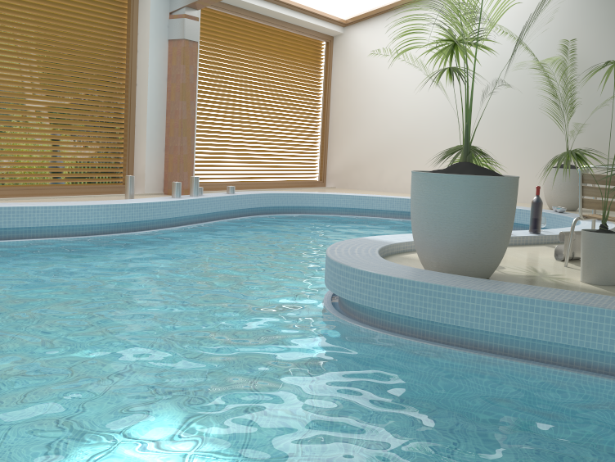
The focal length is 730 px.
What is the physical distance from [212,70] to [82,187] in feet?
11.0

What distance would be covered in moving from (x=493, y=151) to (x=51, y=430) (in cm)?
1136

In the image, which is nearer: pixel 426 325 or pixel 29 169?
pixel 426 325

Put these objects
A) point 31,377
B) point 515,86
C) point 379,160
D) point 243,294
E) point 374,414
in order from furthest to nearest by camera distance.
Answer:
point 379,160
point 515,86
point 243,294
point 31,377
point 374,414

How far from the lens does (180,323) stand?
13.4 feet

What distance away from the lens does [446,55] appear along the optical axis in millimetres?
5773

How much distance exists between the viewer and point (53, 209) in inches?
279

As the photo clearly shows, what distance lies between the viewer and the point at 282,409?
111 inches

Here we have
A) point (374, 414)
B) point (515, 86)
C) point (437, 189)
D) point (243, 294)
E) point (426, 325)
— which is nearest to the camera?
point (374, 414)

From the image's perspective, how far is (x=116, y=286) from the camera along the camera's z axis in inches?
197

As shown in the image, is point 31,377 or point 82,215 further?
point 82,215

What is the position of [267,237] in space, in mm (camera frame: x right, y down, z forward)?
(-444, 77, 8104)

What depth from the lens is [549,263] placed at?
5.40 metres

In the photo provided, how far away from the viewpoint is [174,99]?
10.2 meters

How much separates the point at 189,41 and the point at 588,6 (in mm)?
6563

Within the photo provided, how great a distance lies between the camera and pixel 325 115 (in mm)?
14467

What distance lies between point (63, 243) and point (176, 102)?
3853mm

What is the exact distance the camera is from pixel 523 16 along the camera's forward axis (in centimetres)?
1241

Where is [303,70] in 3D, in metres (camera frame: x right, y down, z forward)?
(-0.09, -3.13, 14.06)

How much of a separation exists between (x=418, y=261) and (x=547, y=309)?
5.33ft

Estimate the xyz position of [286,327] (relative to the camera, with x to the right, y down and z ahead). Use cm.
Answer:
(-12, 54, 412)

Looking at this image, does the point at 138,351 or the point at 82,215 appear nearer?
the point at 138,351

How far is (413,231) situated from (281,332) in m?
1.15
